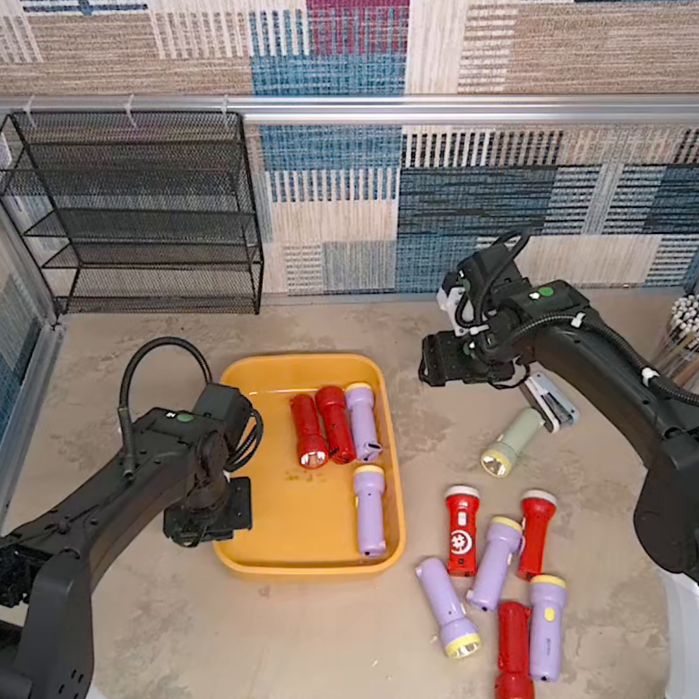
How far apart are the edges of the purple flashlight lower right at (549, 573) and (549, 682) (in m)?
0.126
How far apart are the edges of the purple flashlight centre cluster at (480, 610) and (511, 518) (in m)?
0.126
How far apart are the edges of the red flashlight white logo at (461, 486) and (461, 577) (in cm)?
12.1
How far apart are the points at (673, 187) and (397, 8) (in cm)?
54.7
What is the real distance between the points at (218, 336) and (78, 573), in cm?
75.4
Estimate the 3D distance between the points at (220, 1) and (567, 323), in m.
0.590
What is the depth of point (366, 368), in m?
1.034
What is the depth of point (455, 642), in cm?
82.5
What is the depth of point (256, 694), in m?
0.816
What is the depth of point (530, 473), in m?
0.989
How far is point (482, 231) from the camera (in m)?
1.162
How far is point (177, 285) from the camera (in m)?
1.231
